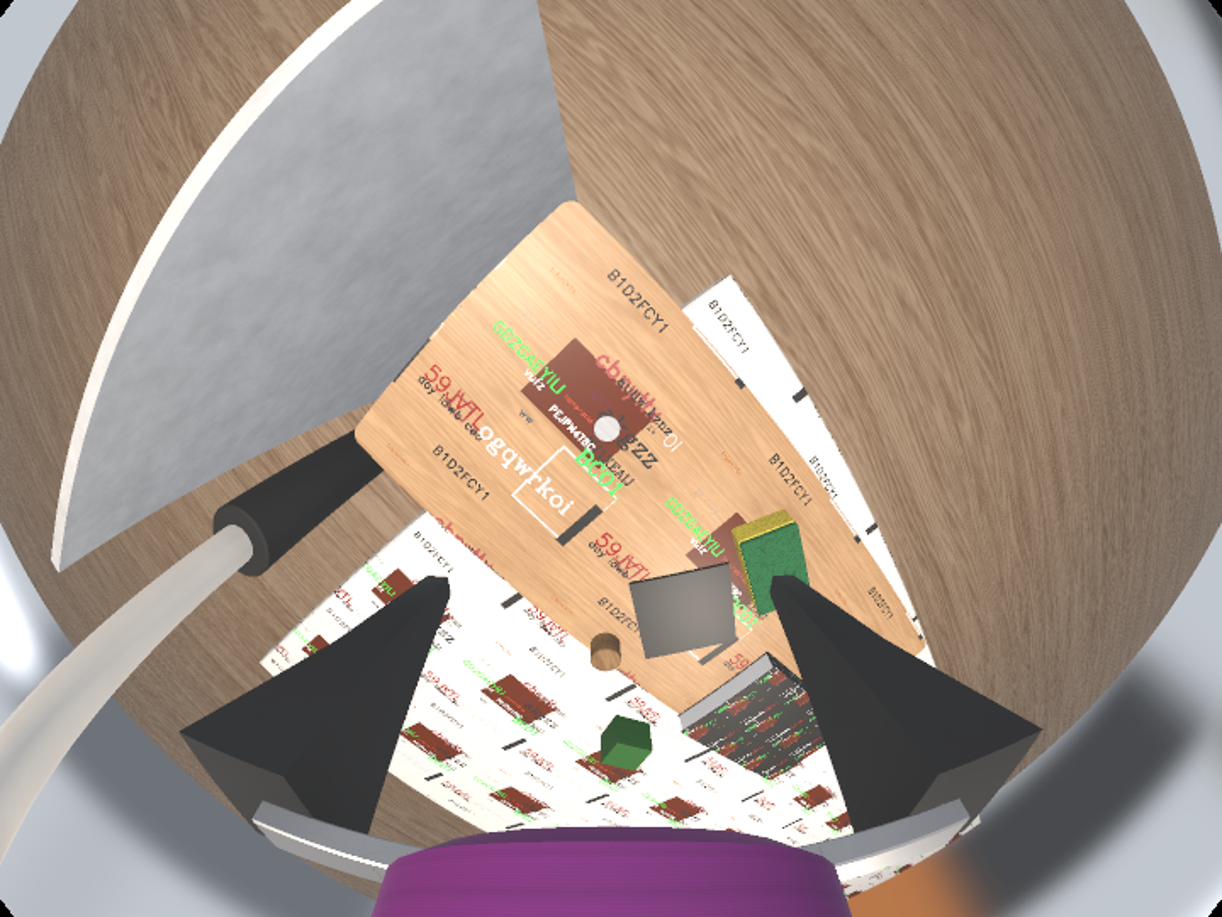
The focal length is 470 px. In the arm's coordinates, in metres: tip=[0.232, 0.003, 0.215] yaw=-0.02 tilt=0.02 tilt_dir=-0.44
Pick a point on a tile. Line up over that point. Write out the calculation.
Tile: pixel (684, 610)
Spot straight below the gripper: (603, 419)
Gap right in the picture ≈ 0.080 m
Gap up in the picture ≈ -0.192 m
Picture right, in the arm's axes = (cos(yaw), sin(yaw)) = (cos(-0.02), sin(-0.02)) = (1.000, -0.020)
Picture up, in the arm's axes = (-sin(yaw), cos(yaw)) = (0.020, 1.000)
Move = gap right × picture right + gap up × picture up = 0.080 × (1.000, -0.020) + (-0.192) × (0.020, 1.000) = (0.076, -0.194) m
New position = tip + move = (0.232, 0.003) + (0.076, -0.194) = (0.308, -0.191) m
Distance to move = √(0.076² + (-0.194)²) = 0.208 m
Lined up already (within 0.02 m)? 0.208 ≥ 0.02, so no
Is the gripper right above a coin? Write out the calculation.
Coin: pixel (606, 428)
Spot straight below the gripper: (603, 419)
Gap right in the picture ≈ 0.002 m
Gap up in the picture ≈ -0.008 m
Picture right, in the arm's axes = (cos(yaw), sin(yaw)) = (cos(-0.02), sin(-0.02)) = (1.000, -0.020)
Picture up, in the arm's axes = (-sin(yaw), cos(yaw)) = (0.020, 1.000)
Move = gap right × picture right + gap up × picture up = 0.002 × (1.000, -0.020) + (-0.008) × (0.020, 1.000) = (0.002, -0.008) m
New position = tip + move = (0.232, 0.003) + (0.002, -0.008) = (0.234, -0.005) m
Distance to move = √(0.002² + (-0.008)²) = 0.008 m
Lined up (within 0.02 m)? 0.008 < 0.02, so yes
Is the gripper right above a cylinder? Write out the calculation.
Cylinder: pixel (605, 652)
Spot straight below the gripper: (603, 419)
Gap right in the picture ≈ 0.000 m
Gap up in the picture ≈ -0.225 m
Picture right, in the arm's axes = (cos(yaw), sin(yaw)) = (cos(-0.02), sin(-0.02)) = (1.000, -0.020)
Picture up, in the arm's axes = (-sin(yaw), cos(yaw)) = (0.020, 1.000)
Move = gap right × picture right + gap up × picture up = 0.000 × (1.000, -0.020) + (-0.225) × (0.020, 1.000) = (-0.005, -0.225) m
New position = tip + move = (0.232, 0.003) + (-0.005, -0.225) = (0.227, -0.222) m
Distance to move = √((-0.005)² + (-0.225)²) = 0.225 m
Lined up (within 0.02 m)? 0.225 ≥ 0.02, so no
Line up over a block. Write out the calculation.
Block: pixel (625, 742)
Spot straight below the gripper: (603, 419)
Gap right in the picture ≈ 0.021 m
Gap up in the picture ≈ -0.357 m
Picture right, in the arm's axes = (cos(yaw), sin(yaw)) = (cos(-0.02), sin(-0.02)) = (1.000, -0.020)
Picture up, in the arm's axes = (-sin(yaw), cos(yaw)) = (0.020, 1.000)
Move = gap right × picture right + gap up × picture up = 0.021 × (1.000, -0.020) + (-0.357) × (0.020, 1.000) = (0.014, -0.357) m
New position = tip + move = (0.232, 0.003) + (0.014, -0.357) = (0.246, -0.354) m
Distance to move = √(0.014² + (-0.357)²) = 0.357 m
Lined up already (within 0.02 m)? 0.357 ≥ 0.02, so no
